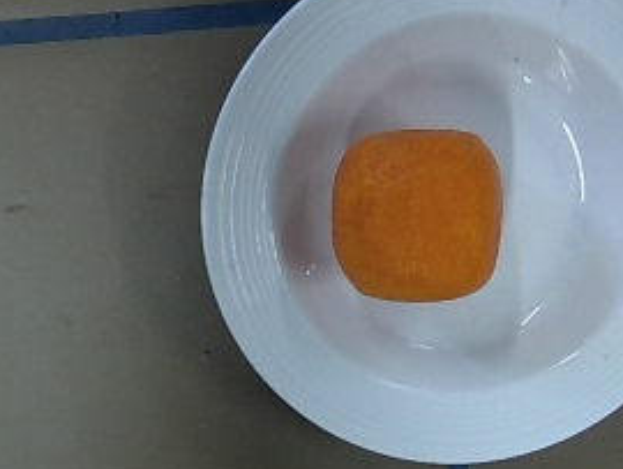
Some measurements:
Q1. Estimate how far from the lens point 409,225 is.
A1. Approximately 41.4 cm

Q2. More than 20 cm between the camera and point 296,88? Answer yes or no.
A2. Yes

Q3. distance camera point 5,463
A3. Approximately 48.1 cm

Q4. Estimate the distance from the camera to point 100,400.
A4. Approximately 48.1 cm

Q5. Work out how far point 557,116 is from the camera's viewpoint.
A5. Approximately 47.2 cm

Q6. Length of the straight line joining point 296,88 and point 409,225?
A6. Approximately 7.4 cm

Q7. What depth does the camera see point 144,389 at?
A7. Approximately 48.2 cm

Q8. Distance of point 469,40 from the lens?
A8. Approximately 45.0 cm

